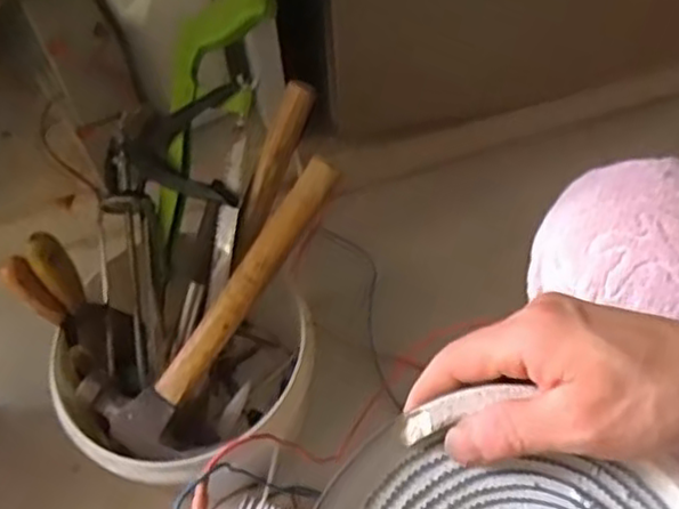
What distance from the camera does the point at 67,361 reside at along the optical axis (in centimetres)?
71.1

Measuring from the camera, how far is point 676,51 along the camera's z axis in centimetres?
89.8

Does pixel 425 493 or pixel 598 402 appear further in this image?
pixel 425 493

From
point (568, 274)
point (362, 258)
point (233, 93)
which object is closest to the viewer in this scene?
point (568, 274)

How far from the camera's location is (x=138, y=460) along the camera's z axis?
0.648m

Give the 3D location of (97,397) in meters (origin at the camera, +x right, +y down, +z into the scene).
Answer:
(-0.213, 0.126, 0.687)

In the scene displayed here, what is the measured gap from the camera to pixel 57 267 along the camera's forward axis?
25.59 inches

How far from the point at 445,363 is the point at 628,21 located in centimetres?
62.3

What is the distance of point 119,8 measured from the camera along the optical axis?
772 millimetres

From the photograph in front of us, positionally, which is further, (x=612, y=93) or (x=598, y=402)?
(x=612, y=93)

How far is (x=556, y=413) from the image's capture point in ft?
1.025

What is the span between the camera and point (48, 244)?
2.096 ft

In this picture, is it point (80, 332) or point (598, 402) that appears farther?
point (80, 332)

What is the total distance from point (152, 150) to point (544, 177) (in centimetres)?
51.8

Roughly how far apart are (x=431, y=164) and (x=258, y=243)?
0.368 meters

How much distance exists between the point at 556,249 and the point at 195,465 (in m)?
0.381

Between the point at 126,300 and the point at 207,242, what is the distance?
0.120 metres

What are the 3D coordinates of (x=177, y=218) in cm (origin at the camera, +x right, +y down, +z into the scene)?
(-15.4, -3.4, 73.9)

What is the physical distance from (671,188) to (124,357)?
0.533 meters

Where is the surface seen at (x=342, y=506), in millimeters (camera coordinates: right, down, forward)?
(2, 112, 342)

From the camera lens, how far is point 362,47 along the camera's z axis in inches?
33.03

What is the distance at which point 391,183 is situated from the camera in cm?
96.6

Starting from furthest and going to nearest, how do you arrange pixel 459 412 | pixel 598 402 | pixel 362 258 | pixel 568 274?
pixel 362 258
pixel 568 274
pixel 459 412
pixel 598 402
